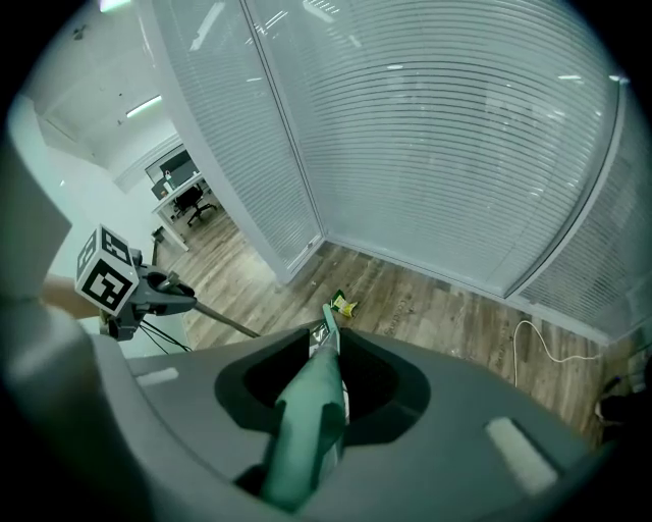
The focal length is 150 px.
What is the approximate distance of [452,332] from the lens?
1.879 feet

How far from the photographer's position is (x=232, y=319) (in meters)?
0.91

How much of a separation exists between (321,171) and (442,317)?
3.219 feet

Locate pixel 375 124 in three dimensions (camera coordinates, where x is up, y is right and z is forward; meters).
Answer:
(0.485, 0.184, 0.452)

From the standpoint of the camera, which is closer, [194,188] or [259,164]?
[259,164]

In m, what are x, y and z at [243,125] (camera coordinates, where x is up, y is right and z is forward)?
(0.547, -0.341, 0.486)

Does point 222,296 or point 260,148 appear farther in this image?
point 222,296

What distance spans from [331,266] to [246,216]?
0.60 m

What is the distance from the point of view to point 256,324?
85.6cm

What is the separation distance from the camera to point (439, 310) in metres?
0.66

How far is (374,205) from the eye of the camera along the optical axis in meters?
0.74

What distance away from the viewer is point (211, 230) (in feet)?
6.36

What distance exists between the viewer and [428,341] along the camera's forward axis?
591mm

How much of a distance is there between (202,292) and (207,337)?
1.609ft

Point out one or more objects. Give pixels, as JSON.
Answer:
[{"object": "green broom handle", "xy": [305, 433]}]

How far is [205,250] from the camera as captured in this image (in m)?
1.62

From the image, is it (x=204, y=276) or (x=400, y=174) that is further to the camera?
(x=204, y=276)

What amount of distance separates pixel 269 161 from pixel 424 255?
0.94 metres
